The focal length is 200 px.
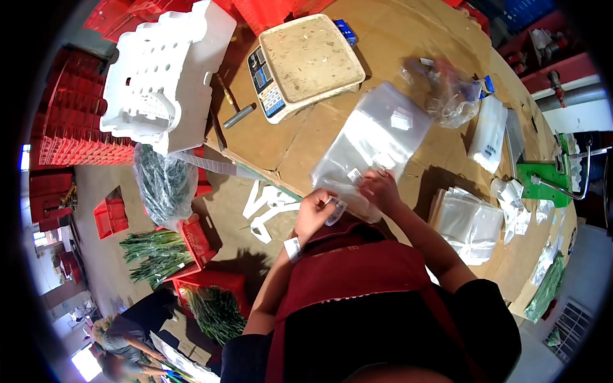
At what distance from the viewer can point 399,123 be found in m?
0.465

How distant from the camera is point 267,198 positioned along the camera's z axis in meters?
1.415

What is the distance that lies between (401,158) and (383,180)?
10.6 cm

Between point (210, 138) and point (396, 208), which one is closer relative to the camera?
point (396, 208)

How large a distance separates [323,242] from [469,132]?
61.4 cm

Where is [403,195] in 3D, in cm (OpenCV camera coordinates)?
(23.8, 1.2, 53.8)

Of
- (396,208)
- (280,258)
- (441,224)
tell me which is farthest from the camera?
(441,224)

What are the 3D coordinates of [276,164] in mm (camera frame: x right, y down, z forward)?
(-124, -76, 526)

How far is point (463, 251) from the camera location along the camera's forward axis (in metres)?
0.488

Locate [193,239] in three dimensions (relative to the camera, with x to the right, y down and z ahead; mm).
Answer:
(-1000, 367, 1254)

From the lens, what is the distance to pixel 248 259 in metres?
1.488

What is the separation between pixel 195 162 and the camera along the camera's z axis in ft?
1.959

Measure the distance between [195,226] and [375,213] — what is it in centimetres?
143.8

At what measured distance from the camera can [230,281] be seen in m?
1.224

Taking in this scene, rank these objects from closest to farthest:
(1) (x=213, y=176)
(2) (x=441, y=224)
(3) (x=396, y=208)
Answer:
(3) (x=396, y=208) → (2) (x=441, y=224) → (1) (x=213, y=176)

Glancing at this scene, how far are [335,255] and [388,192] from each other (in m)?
0.212

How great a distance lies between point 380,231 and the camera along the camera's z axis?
477 millimetres

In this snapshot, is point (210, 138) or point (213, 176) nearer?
point (210, 138)

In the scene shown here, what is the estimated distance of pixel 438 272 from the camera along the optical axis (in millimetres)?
346

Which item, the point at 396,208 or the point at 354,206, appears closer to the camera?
the point at 396,208

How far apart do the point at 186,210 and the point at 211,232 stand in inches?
22.97

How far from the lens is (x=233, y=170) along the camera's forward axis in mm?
861

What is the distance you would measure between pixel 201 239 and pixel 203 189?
417 millimetres
